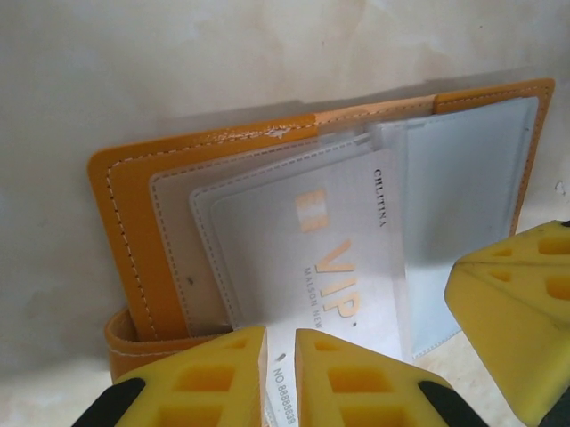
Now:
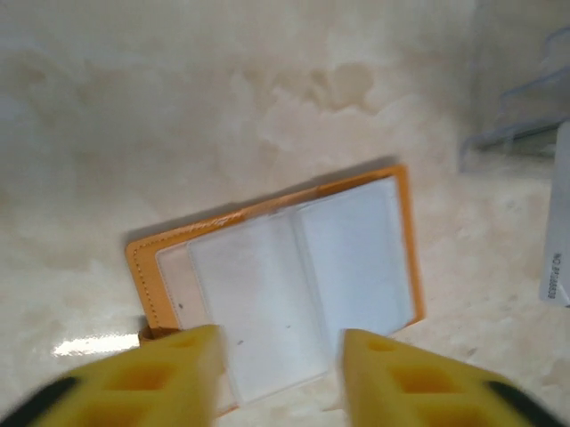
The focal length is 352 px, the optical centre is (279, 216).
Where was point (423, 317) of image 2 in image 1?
hidden
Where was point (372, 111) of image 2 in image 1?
out of view
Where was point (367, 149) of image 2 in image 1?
[506, 44]
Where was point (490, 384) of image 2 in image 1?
on the gripper
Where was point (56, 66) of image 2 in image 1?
out of view
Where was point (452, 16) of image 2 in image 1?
out of view
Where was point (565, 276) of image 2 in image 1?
out of view
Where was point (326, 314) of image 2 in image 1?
[407, 299]
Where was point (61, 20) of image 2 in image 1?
out of view
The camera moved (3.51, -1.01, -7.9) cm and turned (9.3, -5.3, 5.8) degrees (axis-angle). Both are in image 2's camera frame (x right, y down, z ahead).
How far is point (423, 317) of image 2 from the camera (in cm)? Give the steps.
Match in image 1: hidden, so can't triangulate
Depth ~ 22.8 cm
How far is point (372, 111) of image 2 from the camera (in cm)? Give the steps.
Match in image 1: out of view, so can't triangulate
Depth ~ 20.1 cm
